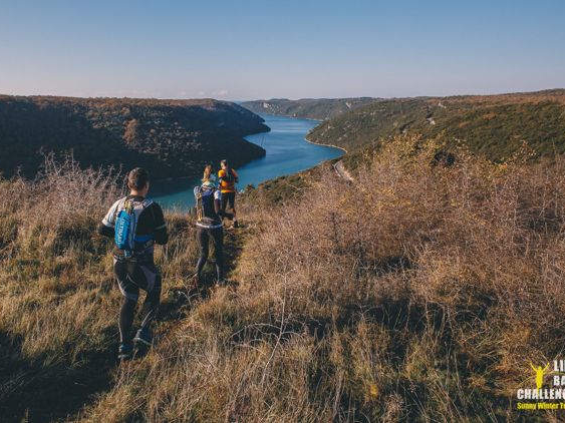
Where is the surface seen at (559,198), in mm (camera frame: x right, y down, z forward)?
(4643, -210, 5198)

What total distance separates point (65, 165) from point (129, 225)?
5978 millimetres

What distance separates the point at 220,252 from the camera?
15.1 feet

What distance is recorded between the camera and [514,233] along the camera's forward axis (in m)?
3.73

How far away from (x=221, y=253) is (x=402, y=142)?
15.9 feet

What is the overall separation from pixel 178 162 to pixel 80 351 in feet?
210

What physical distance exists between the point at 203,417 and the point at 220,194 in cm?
291

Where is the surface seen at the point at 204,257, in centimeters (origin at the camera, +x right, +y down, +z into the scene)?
(-118, 69, 456)

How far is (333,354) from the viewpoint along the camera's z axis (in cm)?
269

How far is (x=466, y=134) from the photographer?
4604 centimetres

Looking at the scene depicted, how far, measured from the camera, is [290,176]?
39526 mm

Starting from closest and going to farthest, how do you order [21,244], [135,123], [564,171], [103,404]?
[103,404], [21,244], [564,171], [135,123]

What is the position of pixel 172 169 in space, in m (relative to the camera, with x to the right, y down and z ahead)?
(-21.98, -8.29, 60.36)

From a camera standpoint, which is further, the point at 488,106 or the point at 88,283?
the point at 488,106

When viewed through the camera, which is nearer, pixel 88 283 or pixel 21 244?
pixel 88 283

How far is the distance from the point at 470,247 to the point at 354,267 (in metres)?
1.48

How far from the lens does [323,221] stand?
17.2ft

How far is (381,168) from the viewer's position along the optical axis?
6.23 meters

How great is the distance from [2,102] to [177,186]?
35198 millimetres

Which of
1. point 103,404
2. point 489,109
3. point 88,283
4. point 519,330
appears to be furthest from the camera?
point 489,109

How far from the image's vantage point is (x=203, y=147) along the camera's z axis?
72048 millimetres

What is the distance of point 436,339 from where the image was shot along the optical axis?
2.79 meters

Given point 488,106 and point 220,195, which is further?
point 488,106
